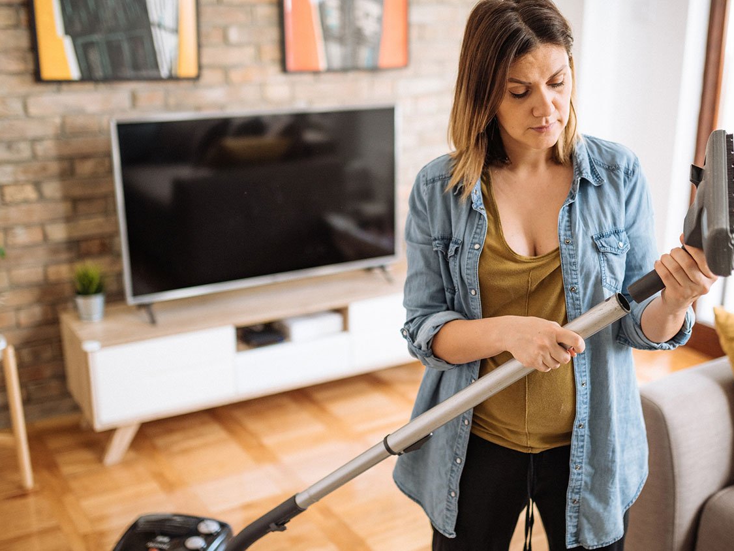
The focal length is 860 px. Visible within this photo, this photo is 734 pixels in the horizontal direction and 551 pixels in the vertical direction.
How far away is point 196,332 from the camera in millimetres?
2939

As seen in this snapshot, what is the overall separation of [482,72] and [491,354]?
400 mm

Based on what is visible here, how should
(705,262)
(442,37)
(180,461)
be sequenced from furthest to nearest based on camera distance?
(442,37) > (180,461) > (705,262)

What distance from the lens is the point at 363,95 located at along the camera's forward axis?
11.4ft

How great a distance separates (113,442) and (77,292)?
51cm

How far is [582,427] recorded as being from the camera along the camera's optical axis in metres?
1.29

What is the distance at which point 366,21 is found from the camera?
3363 mm

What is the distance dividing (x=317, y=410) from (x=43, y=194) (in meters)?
1.22

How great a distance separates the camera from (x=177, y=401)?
296 cm

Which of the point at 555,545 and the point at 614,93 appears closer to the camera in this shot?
the point at 555,545

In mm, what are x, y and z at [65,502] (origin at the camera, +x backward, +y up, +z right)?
(-2637, -680, -902)

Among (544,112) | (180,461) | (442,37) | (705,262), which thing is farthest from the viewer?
(442,37)

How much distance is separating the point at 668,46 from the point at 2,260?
8.94 ft

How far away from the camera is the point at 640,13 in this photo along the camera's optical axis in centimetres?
367

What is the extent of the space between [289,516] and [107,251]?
1.89m

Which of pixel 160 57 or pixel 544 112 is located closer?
pixel 544 112

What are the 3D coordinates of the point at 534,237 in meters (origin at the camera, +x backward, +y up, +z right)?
(-1.29, 0.06, 0.25)

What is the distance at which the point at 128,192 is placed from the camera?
2.86 m

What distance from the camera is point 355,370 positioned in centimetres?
329

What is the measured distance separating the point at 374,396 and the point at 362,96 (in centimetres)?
119

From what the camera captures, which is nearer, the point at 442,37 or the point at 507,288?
the point at 507,288

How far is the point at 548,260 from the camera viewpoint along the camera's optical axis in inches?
49.2

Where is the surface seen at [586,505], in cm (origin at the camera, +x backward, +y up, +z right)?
(-131, -35, 34)
